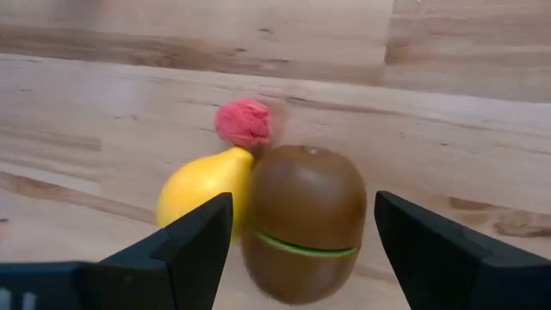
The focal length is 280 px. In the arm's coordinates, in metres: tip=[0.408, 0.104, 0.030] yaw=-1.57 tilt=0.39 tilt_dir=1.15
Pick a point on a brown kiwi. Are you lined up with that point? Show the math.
Brown kiwi: pixel (303, 223)
Where the gripper would land: (306, 204)
Error right in the picture ≈ 0.002 m
Error up in the picture ≈ -0.004 m
Picture right, in the arm's axes = (cos(yaw), sin(yaw)) = (cos(-1.57), sin(-1.57)) = (0.001, -1.000)
Picture up, in the arm's axes = (-sin(yaw), cos(yaw)) = (1.000, 0.001)
Move = error right × picture right + error up × picture up = 0.002 × (0.001, -1.000) + (-0.004) × (1.000, 0.001) = (-0.004, -0.002) m
Target = tip + move = (0.408, 0.104) + (-0.004, -0.002) = (0.404, 0.102) m
Length of the move = √((-0.004)² + (-0.002)²) = 0.004 m
Lined up (within 0.02 m)? 0.004 < 0.02, so yes
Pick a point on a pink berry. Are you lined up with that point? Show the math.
Pink berry: pixel (243, 121)
Where the gripper would land: (306, 204)
Error right in the picture ≈ -0.034 m
Error up in the picture ≈ 0.030 m
Picture right, in the arm's axes = (cos(yaw), sin(yaw)) = (cos(-1.57), sin(-1.57)) = (0.001, -1.000)
Picture up, in the arm's axes = (-sin(yaw), cos(yaw)) = (1.000, 0.001)
Move = error right × picture right + error up × picture up = -0.034 × (0.001, -1.000) + 0.030 × (1.000, 0.001) = (0.030, 0.034) m
Target = tip + move = (0.408, 0.104) + (0.030, 0.034) = (0.438, 0.138) m
Length of the move = √(0.030² + 0.034²) = 0.045 m
Lined up (within 0.02 m)? 0.045 ≥ 0.02, so no
